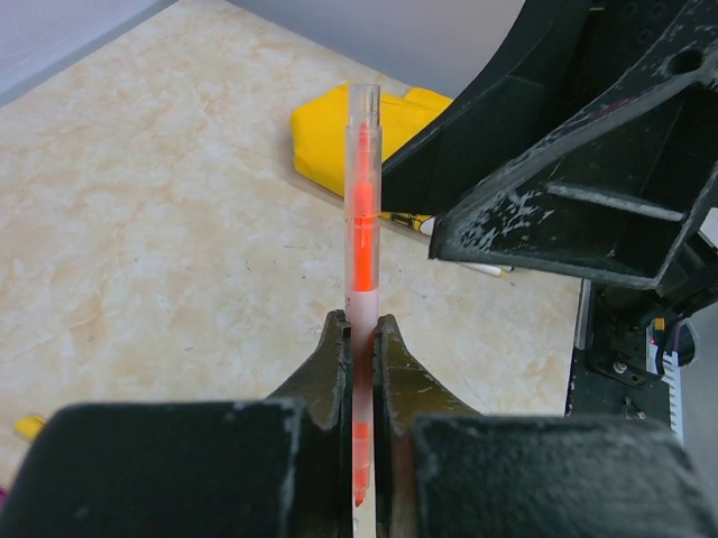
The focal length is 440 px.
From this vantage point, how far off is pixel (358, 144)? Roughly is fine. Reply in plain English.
The camera sees pixel (358, 144) at a depth of 11 centimeters.

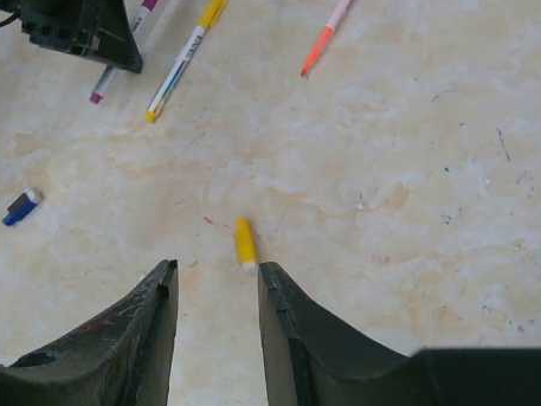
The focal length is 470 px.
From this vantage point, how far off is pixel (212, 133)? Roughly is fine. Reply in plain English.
The camera sees pixel (212, 133) at a depth of 38 centimeters.

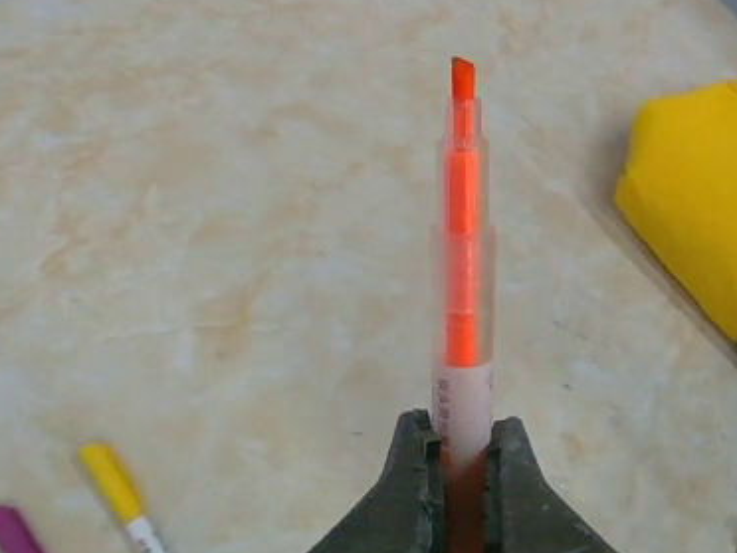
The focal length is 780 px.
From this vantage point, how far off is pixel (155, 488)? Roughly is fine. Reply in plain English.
The camera sees pixel (155, 488) at a depth of 38 centimeters.

